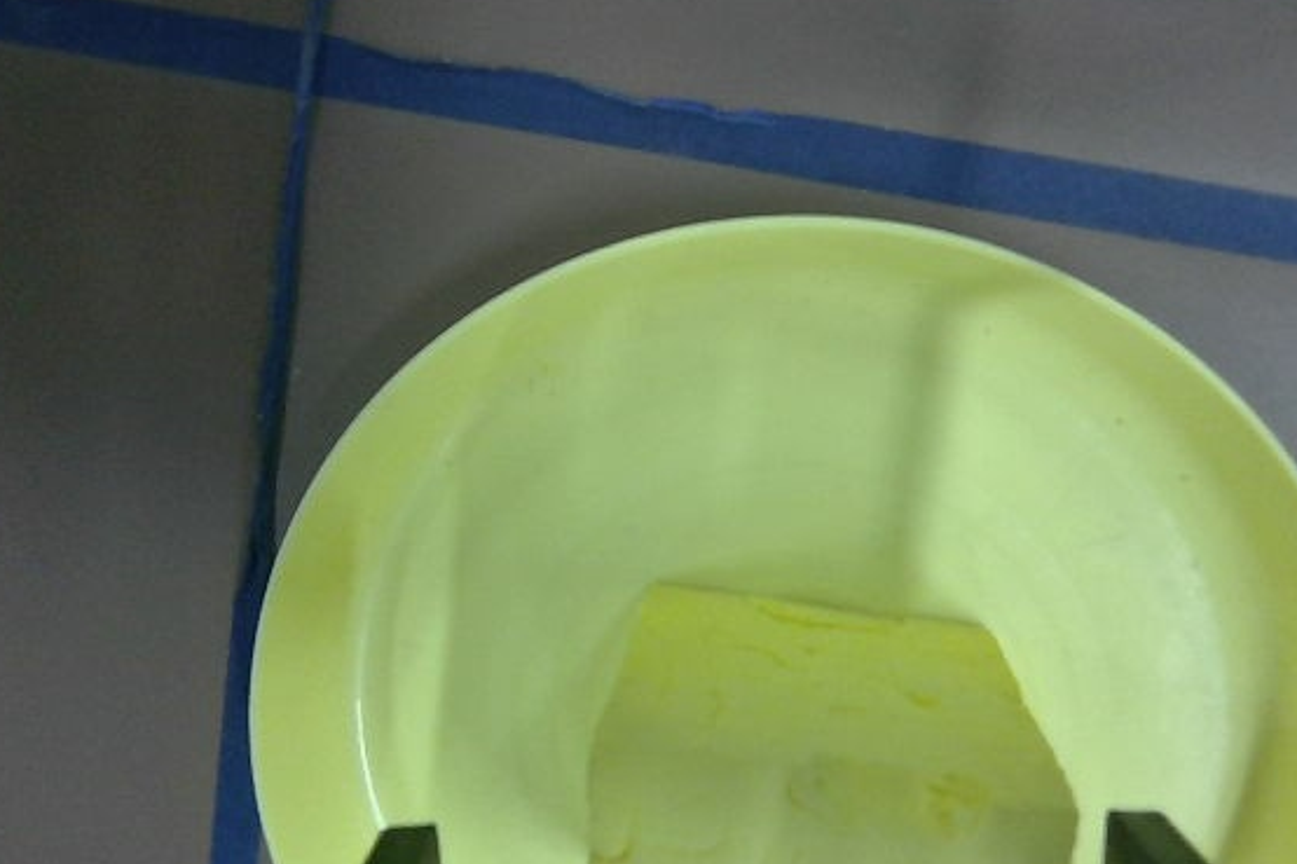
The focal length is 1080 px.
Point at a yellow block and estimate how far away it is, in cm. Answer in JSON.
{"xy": [829, 816], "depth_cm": 13.8}
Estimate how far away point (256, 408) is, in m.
0.202
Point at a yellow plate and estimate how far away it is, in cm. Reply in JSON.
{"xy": [516, 502], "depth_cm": 19.4}
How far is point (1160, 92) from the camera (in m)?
0.174
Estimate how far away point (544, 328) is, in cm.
18.1
